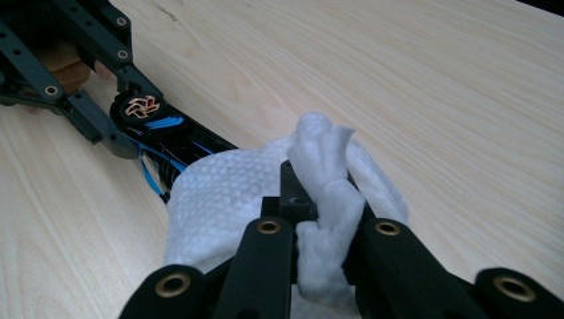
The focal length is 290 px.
Compute the norm of the vector from the white wipe at x=233, y=193 to the spot at x=131, y=248. Answer: around 108mm
Please compute the straight-line distance between the spot at x=366, y=291 and the spot at x=425, y=28. Answer: around 333mm
Length of the straight line joining the spot at x=221, y=229 and the spot at x=343, y=220? Answer: around 40mm
How far into the scene is the white wipe at x=233, y=193, counting from the camera? Answer: around 97mm
Estimate the camera's range to the spot at x=343, y=220. Answer: around 71mm
i need the depth for the spot at x=131, y=248 Answer: around 167mm
